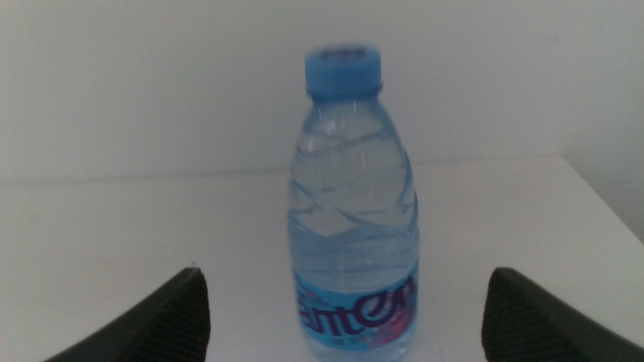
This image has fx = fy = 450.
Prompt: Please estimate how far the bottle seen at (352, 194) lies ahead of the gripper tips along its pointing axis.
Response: Close to 8 centimetres.

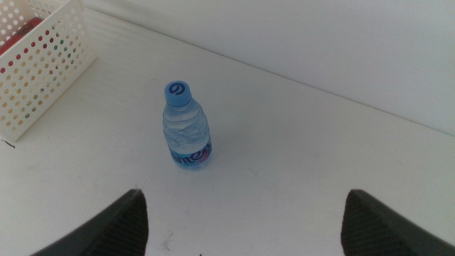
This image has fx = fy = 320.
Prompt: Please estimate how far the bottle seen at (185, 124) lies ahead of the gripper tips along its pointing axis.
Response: Close to 30 centimetres.

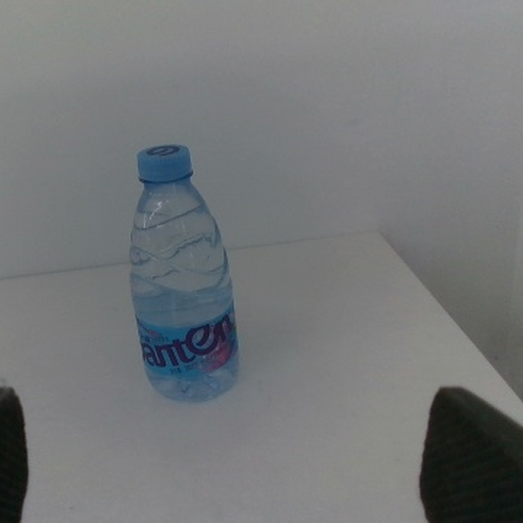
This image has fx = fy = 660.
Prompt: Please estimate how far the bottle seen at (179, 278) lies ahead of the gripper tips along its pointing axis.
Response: Close to 27 centimetres.

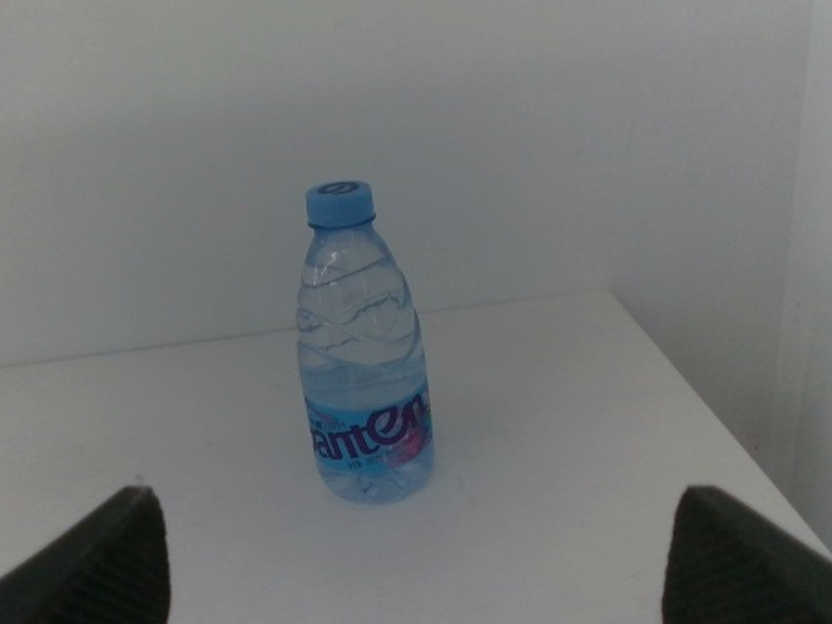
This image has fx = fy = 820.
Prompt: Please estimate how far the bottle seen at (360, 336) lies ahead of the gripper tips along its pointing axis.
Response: Close to 27 centimetres.

